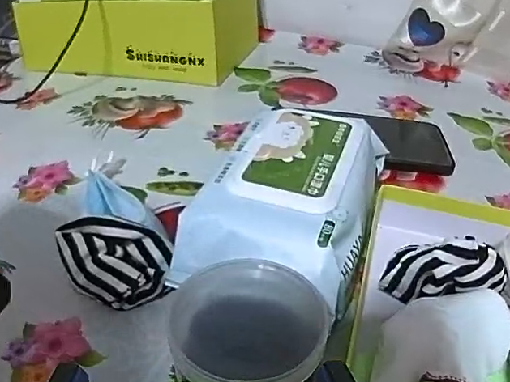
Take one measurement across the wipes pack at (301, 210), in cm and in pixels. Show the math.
Actual size ≈ 9.6 cm
Edges: (202, 189), (366, 224)
Size in the image = √((366 - 202)² + (224 - 189)²) = 168 px
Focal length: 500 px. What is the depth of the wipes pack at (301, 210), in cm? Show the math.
Depth = focal length × actual size / size in the image = 500 × 9.6 / 168 = 28.6 cm
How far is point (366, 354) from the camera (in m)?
0.249
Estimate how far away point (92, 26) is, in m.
0.516
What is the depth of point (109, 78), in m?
0.553
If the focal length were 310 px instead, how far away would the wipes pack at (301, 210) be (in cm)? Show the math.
Depth = focal length × actual size / size in the image = 310 × 9.6 / 168 = 17.7 cm
